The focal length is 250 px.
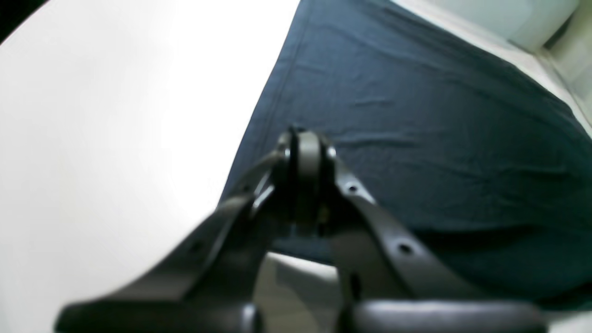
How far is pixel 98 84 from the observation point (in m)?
0.225

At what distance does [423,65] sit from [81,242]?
519mm

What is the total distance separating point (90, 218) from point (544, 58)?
1068 millimetres

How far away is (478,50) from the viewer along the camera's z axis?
582mm

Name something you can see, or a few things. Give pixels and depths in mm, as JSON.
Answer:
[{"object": "T-shirt", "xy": [416, 115], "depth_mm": 353}]

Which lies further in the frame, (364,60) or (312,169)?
(364,60)

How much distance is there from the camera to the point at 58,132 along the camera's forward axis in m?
0.191

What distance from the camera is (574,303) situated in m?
0.246

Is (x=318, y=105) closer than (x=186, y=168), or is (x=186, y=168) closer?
(x=186, y=168)

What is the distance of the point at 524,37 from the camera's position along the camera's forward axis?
0.686 m

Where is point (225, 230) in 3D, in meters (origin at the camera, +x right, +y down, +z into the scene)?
(-0.020, 0.017, 0.068)

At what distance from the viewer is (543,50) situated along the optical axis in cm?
75.6

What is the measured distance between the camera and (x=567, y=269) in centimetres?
26.9

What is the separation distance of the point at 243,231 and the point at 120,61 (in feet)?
0.875

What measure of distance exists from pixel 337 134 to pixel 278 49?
0.155 m

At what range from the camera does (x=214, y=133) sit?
0.234 meters

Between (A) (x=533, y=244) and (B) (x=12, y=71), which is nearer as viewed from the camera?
(B) (x=12, y=71)

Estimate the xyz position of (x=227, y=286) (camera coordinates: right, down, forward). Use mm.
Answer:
(-18, 30, 63)
